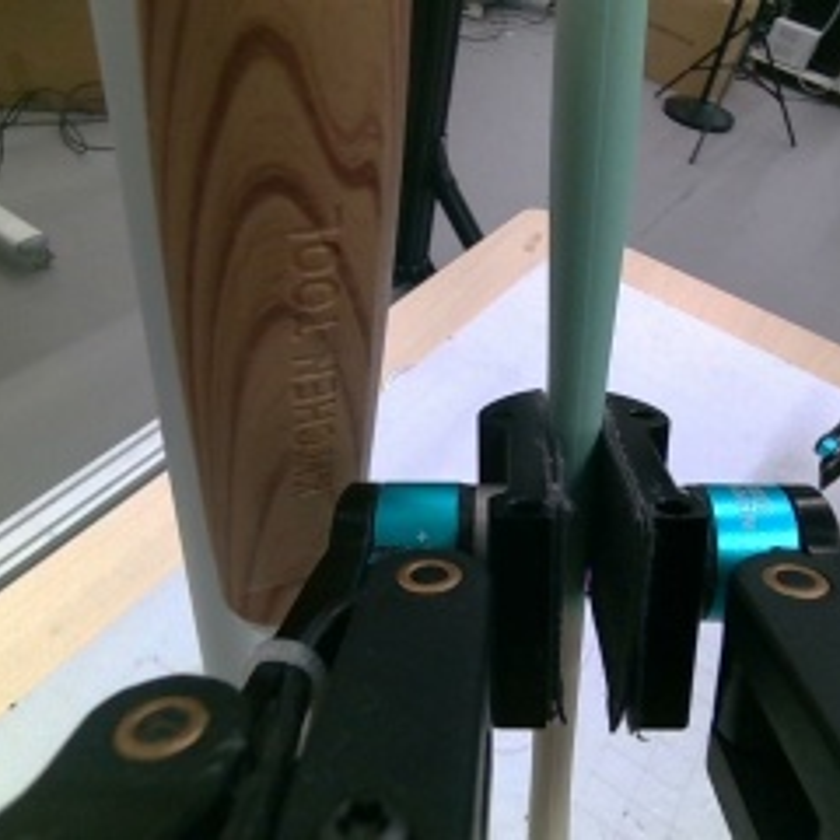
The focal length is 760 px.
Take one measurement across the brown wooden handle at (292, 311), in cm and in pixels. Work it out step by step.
Real size ~ 2.1 cm
Edge pixels: (173, 311), (383, 311)
Apparent size = 383 - 173 = 210 px
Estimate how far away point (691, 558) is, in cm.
7.9
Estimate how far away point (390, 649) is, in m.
0.060
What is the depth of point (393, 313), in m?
0.682
